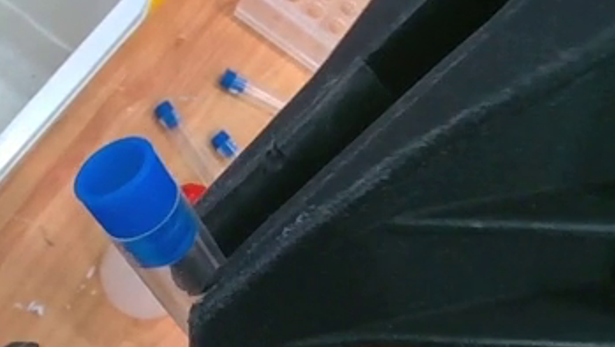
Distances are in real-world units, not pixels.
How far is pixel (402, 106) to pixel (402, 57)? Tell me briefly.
~1.6 centimeters

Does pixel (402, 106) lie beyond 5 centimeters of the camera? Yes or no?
yes

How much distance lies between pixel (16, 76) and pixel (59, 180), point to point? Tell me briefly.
Just about 7.3 centimeters.

